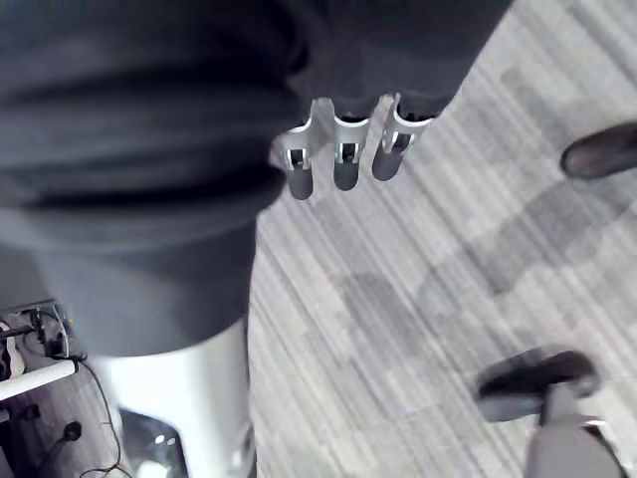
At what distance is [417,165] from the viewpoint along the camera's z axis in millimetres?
600

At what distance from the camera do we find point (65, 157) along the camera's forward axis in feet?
0.159

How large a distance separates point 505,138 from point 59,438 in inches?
72.66

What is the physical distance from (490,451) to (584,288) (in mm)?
346

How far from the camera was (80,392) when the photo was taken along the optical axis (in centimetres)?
115.3

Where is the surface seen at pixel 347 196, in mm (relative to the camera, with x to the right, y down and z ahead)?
(87, -119, 667)

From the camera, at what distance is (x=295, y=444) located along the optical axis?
758 millimetres

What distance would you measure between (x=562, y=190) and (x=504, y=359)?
1.027 feet

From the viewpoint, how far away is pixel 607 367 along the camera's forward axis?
1.557 ft

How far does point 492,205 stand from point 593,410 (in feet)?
1.248

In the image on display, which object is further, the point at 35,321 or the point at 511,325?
the point at 35,321

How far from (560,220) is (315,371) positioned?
58.0 centimetres

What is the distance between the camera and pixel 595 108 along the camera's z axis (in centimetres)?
47.5

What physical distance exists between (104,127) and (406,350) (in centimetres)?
66.6

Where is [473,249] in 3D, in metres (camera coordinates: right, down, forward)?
(0.309, -0.001, 0.562)

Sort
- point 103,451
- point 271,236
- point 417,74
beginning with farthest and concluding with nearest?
point 103,451, point 271,236, point 417,74

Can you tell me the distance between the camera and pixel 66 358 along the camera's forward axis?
1.126 metres

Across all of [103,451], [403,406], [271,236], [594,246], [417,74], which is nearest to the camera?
[417,74]

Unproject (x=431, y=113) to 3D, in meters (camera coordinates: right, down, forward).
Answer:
(0.050, -0.055, 0.121)

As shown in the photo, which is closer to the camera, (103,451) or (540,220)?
(540,220)

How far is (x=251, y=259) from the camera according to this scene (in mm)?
72

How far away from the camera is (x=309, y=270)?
0.719 meters
